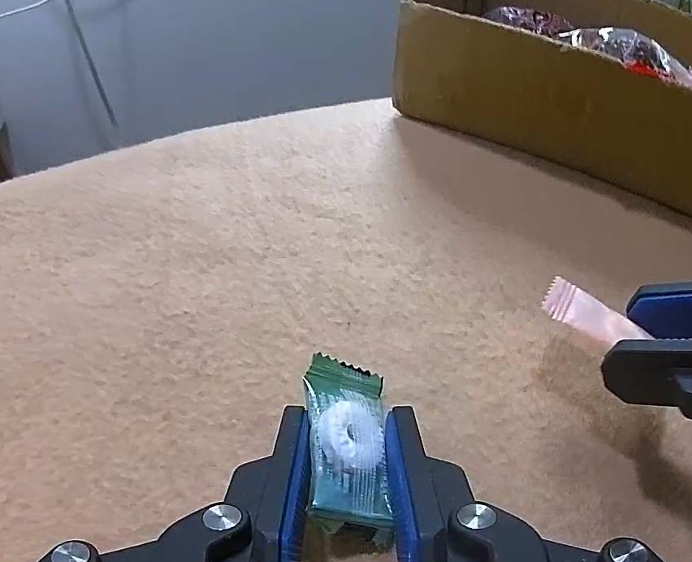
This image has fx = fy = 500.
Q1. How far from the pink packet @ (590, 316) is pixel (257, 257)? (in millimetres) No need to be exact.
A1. approx. 112 millimetres

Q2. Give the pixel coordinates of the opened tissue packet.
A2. opened tissue packet not visible

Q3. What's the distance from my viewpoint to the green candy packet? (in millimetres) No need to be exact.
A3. approx. 106 millimetres

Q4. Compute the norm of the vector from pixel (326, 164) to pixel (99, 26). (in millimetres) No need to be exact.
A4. approx. 484 millimetres

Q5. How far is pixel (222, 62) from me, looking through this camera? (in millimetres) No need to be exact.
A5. approx. 586 millimetres

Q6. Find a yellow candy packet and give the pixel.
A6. no yellow candy packet in this image

